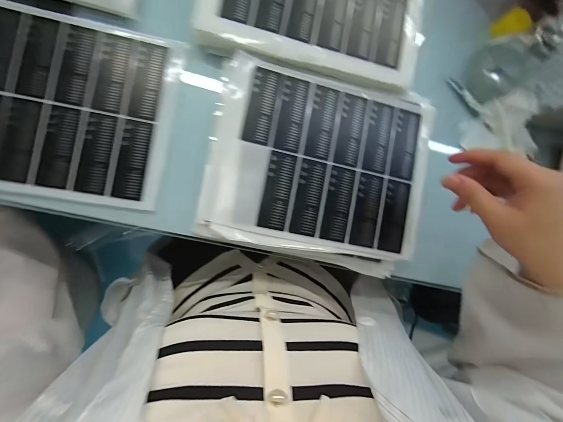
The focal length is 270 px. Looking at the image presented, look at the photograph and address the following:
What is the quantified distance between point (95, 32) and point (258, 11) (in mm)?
192

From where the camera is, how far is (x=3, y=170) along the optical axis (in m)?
0.288

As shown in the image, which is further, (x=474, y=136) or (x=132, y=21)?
(x=474, y=136)

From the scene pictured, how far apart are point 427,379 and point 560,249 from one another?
15.9 cm

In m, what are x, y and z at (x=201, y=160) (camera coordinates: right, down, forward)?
(-0.096, -0.060, 0.320)

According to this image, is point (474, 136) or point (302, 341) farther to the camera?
point (474, 136)

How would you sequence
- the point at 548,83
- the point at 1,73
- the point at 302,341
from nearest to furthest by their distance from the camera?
1. the point at 302,341
2. the point at 1,73
3. the point at 548,83

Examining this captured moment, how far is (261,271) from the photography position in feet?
1.311

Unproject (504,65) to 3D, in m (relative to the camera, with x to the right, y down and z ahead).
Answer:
(0.319, -0.208, 0.384)

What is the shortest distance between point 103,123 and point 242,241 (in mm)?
210

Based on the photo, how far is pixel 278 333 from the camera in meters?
0.247

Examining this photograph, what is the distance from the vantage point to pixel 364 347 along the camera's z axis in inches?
9.49

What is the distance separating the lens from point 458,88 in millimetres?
397

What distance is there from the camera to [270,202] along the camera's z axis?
32.1 cm

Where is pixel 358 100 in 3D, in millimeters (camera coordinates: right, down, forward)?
(100, -143, 346)

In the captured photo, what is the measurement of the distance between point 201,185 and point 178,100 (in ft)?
0.347

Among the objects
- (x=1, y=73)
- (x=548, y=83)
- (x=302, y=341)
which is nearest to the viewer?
(x=302, y=341)

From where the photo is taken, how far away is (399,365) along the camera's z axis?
0.737 ft

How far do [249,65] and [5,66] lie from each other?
0.266 m

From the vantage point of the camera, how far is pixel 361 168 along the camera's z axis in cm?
34.1

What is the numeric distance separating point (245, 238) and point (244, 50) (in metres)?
0.222

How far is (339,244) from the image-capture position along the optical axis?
33.2cm

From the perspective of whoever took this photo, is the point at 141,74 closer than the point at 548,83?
Yes
